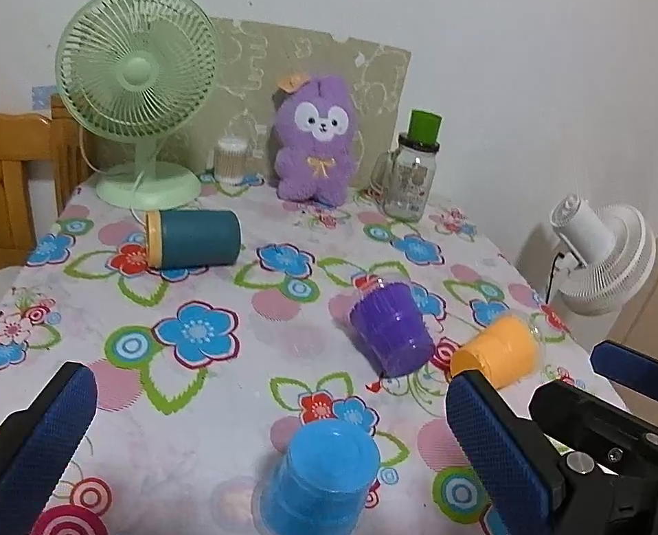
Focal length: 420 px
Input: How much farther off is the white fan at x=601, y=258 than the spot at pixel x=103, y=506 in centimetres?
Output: Around 60 cm deeper.
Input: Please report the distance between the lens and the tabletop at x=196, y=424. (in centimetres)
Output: Roughly 31 cm from the viewpoint.
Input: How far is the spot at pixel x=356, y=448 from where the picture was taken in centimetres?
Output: Around 23 cm.
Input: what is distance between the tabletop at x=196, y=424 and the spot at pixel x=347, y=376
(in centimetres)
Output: Roughly 15 cm in a straight line.
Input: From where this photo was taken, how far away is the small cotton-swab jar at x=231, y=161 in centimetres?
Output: The depth is 70 cm.
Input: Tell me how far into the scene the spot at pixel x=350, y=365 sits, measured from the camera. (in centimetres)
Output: Maybe 40 cm.
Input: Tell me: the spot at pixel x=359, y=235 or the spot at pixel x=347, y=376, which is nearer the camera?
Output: Pretty sure it's the spot at pixel x=347, y=376.
